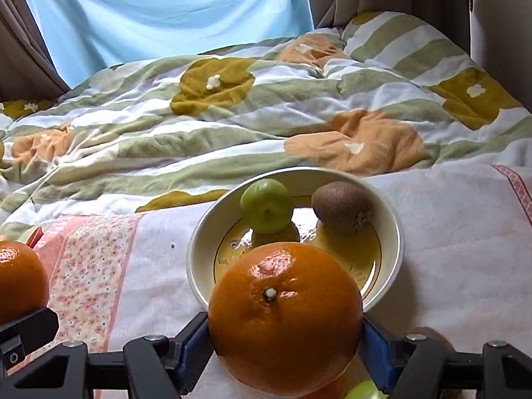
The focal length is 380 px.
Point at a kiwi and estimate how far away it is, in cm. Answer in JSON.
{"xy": [342, 206], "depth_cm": 34.6}
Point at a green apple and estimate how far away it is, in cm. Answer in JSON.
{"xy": [266, 203], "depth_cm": 36.2}
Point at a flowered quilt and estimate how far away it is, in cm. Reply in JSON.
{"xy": [378, 94], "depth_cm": 82.6}
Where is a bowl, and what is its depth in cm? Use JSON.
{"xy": [303, 181], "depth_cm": 40.9}
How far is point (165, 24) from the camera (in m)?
1.345
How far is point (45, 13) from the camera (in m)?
1.207
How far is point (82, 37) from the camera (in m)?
1.329
